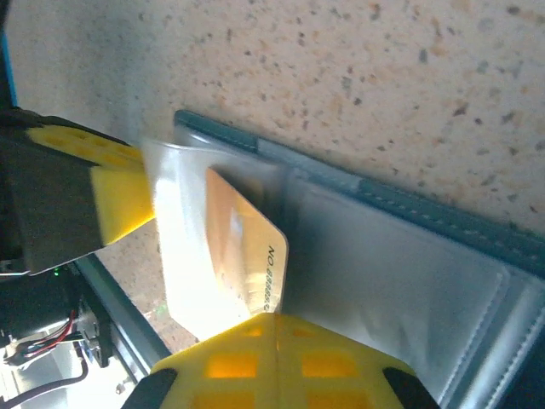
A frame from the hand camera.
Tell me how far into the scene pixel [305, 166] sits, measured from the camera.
About 10.5 cm.
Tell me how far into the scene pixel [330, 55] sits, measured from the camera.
About 9.3 cm.
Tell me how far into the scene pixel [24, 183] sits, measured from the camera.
About 12.6 cm.
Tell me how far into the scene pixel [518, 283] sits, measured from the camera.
About 6.9 cm.
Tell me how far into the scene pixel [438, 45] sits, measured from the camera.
About 7.3 cm.
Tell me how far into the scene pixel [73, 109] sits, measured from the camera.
About 26.9 cm.
